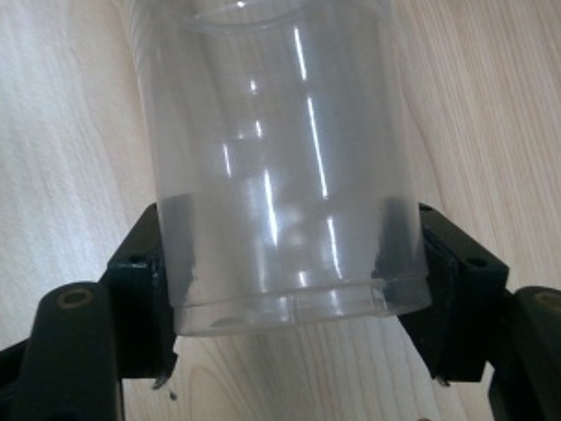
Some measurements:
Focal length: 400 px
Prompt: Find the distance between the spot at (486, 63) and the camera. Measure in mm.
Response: It's roughly 195 millimeters from the lens.

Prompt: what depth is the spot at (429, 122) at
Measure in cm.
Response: It's roughly 19 centimeters from the lens.

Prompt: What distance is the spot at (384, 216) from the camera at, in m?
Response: 0.08 meters.

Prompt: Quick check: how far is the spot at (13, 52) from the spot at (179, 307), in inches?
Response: 6 inches

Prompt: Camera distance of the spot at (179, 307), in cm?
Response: Somewhere near 8 centimeters.

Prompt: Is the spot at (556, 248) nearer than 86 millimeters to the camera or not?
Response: nope

